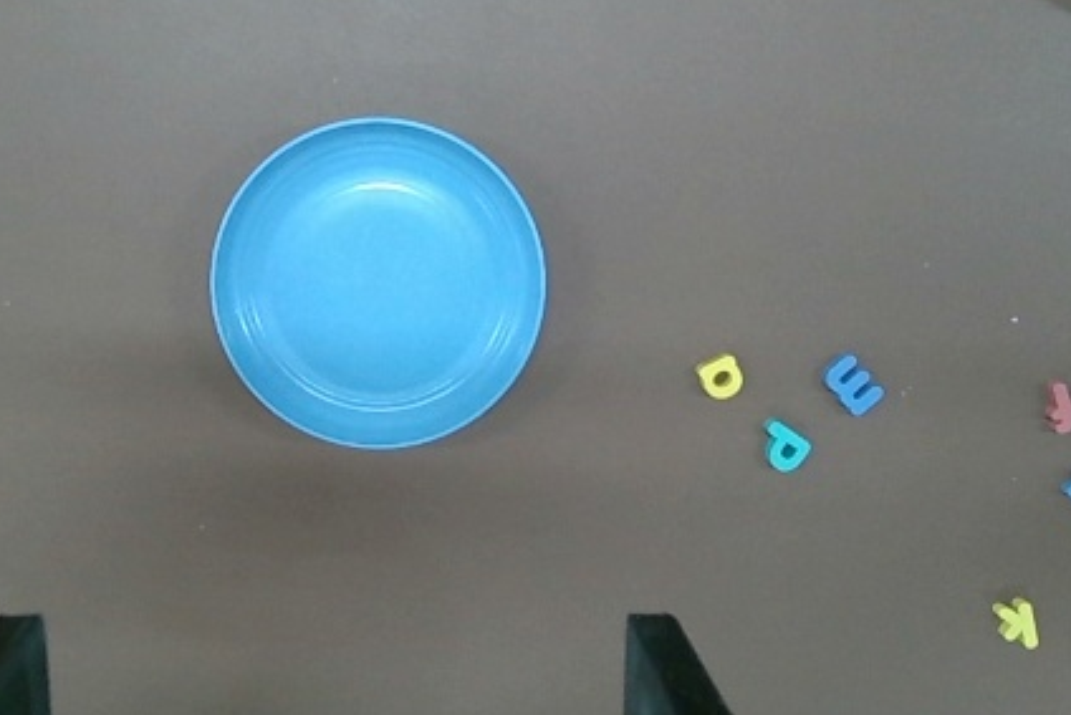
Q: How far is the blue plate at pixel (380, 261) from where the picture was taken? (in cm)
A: Approx. 59.8 centimetres
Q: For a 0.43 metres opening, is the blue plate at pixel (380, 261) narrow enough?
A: Yes
